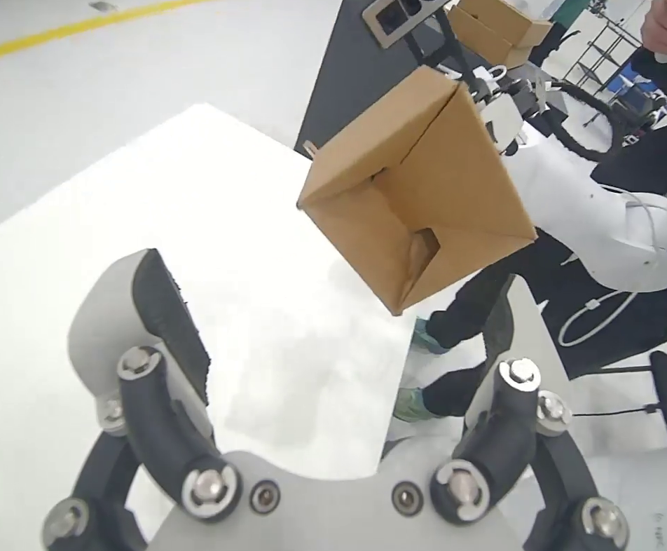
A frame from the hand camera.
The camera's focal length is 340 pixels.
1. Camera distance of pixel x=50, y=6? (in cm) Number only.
173.7
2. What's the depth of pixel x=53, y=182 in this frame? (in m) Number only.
1.207
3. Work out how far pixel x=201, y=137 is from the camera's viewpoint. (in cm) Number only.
64.4
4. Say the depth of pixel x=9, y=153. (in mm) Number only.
1196
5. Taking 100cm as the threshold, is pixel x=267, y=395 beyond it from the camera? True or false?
False
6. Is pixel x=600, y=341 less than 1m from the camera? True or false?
True
